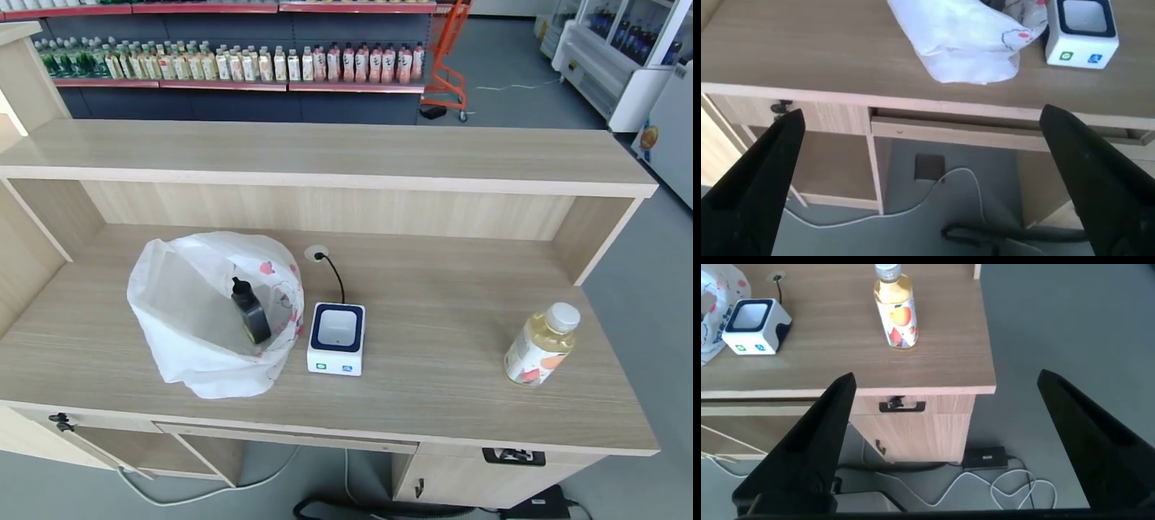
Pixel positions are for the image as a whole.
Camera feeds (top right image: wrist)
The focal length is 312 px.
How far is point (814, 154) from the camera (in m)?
1.093
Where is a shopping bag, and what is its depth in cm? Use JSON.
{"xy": [953, 21], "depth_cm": 41.2}
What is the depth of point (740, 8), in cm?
60.1
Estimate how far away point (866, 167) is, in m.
1.075
